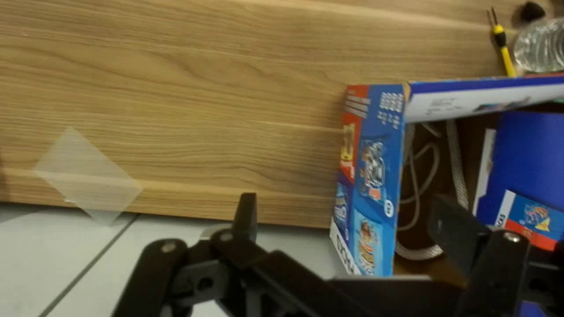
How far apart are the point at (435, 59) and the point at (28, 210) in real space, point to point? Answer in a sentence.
The vector from the point at (435, 59) to the point at (28, 210) has a length of 0.659 m.

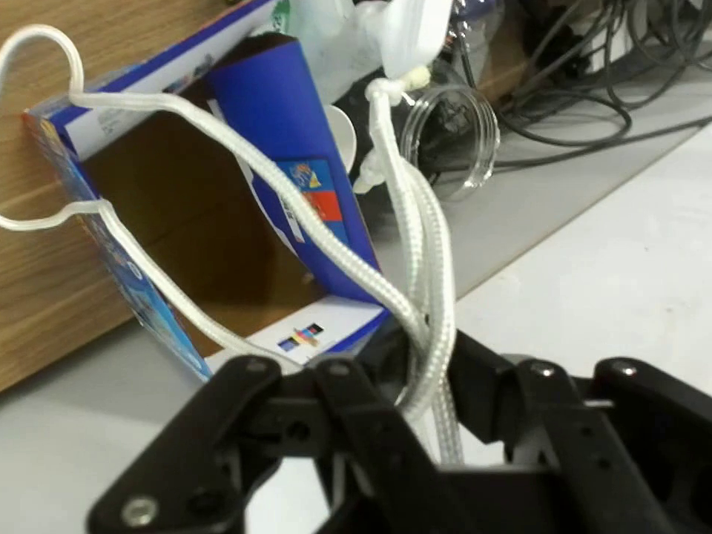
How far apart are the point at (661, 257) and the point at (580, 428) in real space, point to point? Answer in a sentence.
The vector from the point at (661, 257) to the point at (580, 428) has a length of 0.452 m.

